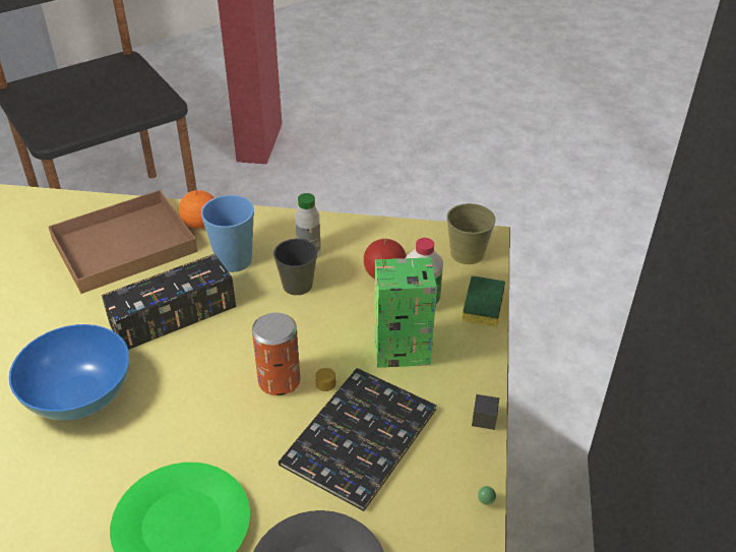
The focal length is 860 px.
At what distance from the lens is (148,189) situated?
9.432 feet

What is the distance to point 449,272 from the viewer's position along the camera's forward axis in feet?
5.04

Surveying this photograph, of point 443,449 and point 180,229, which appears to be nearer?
point 443,449

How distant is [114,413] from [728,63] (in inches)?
40.78

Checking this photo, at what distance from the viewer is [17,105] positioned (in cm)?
239.2

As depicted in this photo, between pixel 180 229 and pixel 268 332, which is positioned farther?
pixel 180 229

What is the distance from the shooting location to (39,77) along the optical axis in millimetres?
2507

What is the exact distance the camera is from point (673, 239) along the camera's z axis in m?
1.46

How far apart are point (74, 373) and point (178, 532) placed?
13.66 inches

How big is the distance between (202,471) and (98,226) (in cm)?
62.5

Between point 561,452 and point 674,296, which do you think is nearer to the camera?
point 674,296

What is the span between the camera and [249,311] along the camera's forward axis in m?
1.46

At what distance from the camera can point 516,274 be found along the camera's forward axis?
2.56 m

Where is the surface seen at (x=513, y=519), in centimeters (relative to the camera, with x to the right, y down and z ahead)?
(32.9, 55.0, 194.6)

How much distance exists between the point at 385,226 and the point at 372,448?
52.6cm

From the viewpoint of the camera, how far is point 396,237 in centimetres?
160.9

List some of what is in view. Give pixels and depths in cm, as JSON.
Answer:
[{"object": "box", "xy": [170, 301], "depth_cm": 137.9}, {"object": "tray", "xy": [122, 240], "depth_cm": 159.4}, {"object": "cylinder", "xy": [325, 379], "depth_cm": 132.0}, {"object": "block", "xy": [485, 412], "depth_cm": 125.6}]

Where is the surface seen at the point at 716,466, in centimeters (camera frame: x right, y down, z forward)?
(45.6, 24.9, 113.4)
